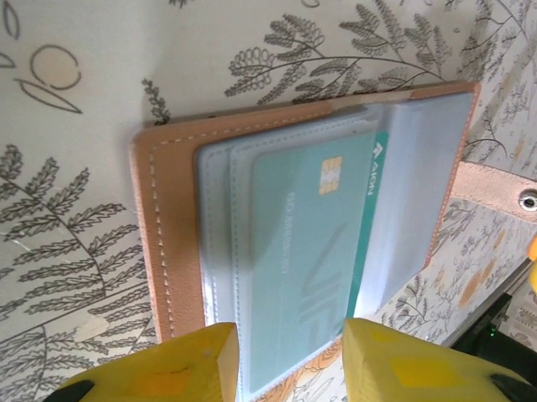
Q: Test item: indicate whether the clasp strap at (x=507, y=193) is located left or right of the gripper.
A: Right!
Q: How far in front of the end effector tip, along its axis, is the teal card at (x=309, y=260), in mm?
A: 28 mm more.
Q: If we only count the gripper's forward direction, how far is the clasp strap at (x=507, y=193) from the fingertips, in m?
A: Something like 0.093 m.
